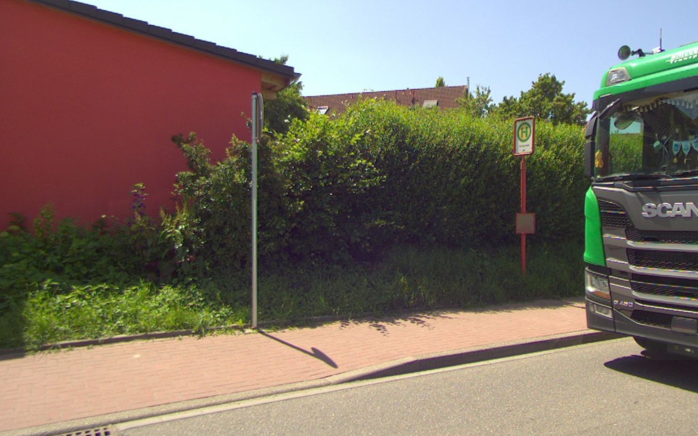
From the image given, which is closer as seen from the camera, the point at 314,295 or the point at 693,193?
the point at 693,193

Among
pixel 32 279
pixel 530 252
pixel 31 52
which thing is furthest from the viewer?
pixel 530 252

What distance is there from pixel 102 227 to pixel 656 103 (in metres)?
7.85

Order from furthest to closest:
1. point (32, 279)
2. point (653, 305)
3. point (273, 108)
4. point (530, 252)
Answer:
1. point (273, 108)
2. point (530, 252)
3. point (32, 279)
4. point (653, 305)

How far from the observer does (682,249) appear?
519 cm

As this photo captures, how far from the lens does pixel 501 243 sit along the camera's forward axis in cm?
988

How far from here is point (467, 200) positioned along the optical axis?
9.31m

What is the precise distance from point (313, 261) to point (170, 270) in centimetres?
206

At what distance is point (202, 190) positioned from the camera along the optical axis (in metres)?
7.45

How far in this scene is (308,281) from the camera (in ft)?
25.4

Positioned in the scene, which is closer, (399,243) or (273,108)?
(399,243)

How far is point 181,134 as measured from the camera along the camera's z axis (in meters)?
9.15

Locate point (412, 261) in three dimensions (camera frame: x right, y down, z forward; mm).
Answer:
(1005, 658, 8347)

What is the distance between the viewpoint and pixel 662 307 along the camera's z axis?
17.5ft

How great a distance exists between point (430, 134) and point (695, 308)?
16.6ft

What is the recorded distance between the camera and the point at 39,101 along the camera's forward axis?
8062mm

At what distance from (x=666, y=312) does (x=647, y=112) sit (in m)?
2.05

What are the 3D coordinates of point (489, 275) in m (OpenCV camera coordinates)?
(2.33, 0.91, 8.71)

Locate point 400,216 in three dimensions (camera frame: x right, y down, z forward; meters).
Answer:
(0.87, -0.02, 8.86)

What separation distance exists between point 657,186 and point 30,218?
835 cm

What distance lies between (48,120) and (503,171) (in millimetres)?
7619

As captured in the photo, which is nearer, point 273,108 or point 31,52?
point 31,52

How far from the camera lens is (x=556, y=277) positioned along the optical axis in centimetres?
929
